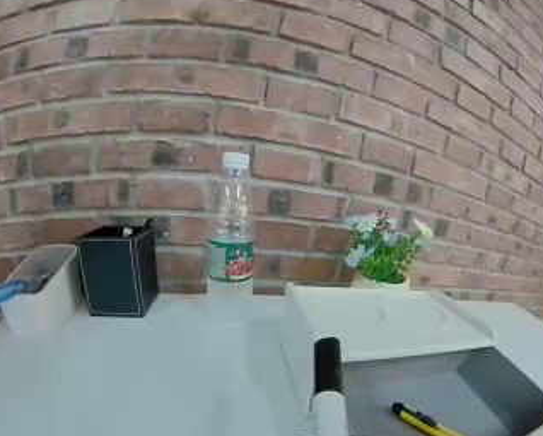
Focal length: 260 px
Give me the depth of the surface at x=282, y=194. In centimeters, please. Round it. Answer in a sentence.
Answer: The depth is 46 centimetres.
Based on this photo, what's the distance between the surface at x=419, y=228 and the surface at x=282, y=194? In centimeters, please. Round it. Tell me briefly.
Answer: Close to 23 centimetres.
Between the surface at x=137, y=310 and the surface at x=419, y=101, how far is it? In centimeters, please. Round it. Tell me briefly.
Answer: Looks like 61 centimetres.
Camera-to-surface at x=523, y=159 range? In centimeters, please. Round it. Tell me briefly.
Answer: Depth: 52 centimetres.
